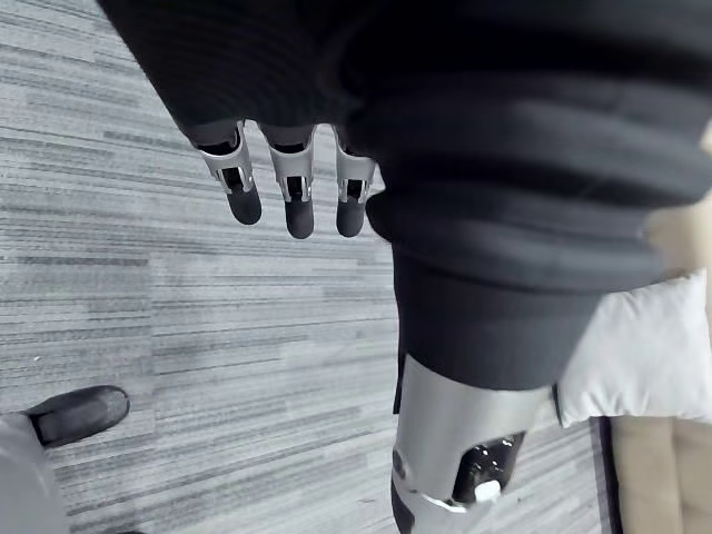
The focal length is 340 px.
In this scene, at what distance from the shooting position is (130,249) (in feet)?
1.79

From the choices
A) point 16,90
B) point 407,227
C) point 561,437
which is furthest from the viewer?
point 561,437

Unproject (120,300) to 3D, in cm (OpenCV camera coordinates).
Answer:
(-38.9, 3.8, 53.5)

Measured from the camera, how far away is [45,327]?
0.49m

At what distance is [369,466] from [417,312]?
75.2 cm

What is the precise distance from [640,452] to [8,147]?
1.87 meters

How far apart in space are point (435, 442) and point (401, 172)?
5.5 cm

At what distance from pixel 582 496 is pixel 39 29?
1747mm

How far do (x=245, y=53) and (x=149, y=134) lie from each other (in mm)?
651

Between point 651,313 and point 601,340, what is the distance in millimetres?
165

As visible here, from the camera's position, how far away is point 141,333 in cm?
54.3

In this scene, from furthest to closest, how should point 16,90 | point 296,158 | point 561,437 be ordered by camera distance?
point 561,437 → point 16,90 → point 296,158

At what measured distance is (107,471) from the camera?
50.6 centimetres

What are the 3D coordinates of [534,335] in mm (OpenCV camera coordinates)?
(30, 10, 59)

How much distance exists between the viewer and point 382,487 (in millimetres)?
719

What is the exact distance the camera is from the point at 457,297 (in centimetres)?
6.0

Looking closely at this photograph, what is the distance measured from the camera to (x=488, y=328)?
0.06m

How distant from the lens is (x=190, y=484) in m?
0.56

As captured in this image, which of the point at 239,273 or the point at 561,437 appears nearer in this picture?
the point at 239,273

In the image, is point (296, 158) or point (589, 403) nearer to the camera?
point (296, 158)

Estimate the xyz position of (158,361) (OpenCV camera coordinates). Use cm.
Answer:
(-33.8, 13.7, 55.0)

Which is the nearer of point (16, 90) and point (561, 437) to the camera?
point (16, 90)

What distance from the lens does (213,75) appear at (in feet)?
0.23
